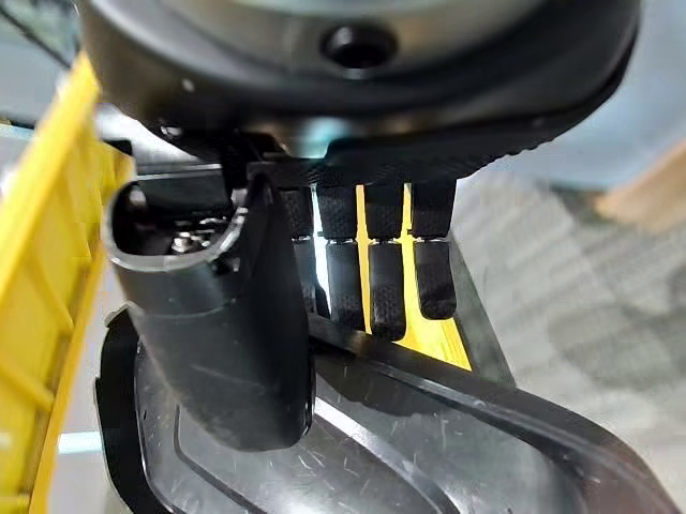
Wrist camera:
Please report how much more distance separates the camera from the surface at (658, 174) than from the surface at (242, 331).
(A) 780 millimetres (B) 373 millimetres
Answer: B
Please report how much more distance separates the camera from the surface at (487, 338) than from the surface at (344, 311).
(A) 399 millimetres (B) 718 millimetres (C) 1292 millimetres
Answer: B
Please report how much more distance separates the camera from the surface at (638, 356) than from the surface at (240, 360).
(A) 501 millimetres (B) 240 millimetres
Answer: A
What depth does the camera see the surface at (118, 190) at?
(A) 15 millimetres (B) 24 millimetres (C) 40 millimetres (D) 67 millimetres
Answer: D
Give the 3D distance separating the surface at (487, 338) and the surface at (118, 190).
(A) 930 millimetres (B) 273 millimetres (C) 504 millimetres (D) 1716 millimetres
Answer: A
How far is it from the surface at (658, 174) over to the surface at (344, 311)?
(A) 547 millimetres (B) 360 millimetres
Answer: A
